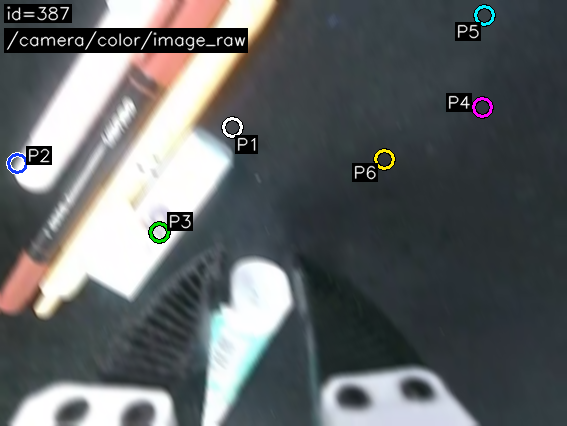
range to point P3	14.0 cm
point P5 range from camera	12.9 cm
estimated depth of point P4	13.9 cm
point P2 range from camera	14.1 cm
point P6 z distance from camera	14.5 cm
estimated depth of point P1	13.9 cm
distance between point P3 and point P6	8.3 cm
